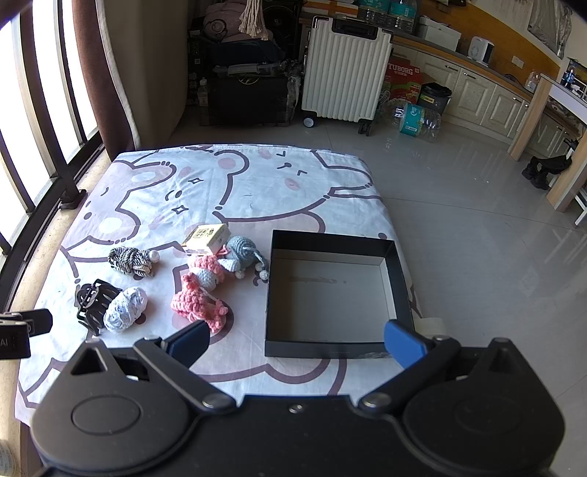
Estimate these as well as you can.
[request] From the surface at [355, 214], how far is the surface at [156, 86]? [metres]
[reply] 0.781 metres
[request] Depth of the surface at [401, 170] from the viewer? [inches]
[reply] 39.9 inches
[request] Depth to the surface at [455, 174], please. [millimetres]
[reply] 1079 millimetres
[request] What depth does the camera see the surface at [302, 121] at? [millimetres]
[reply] 1169 millimetres
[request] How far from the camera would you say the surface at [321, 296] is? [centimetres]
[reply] 41.8 centimetres
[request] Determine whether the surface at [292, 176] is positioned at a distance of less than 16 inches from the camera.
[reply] no
